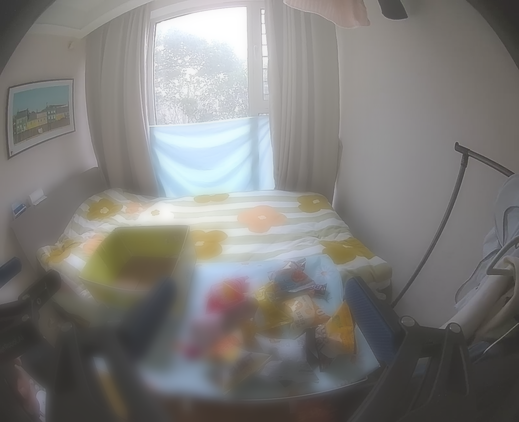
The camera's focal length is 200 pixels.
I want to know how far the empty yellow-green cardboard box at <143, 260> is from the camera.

0.60 meters.

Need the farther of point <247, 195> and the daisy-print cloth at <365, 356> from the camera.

Point <247, 195>.

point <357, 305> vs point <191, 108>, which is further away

Point <191, 108>.

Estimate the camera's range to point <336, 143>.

1.36 meters.

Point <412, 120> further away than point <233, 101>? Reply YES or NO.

NO.

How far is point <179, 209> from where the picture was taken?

1.31 meters.

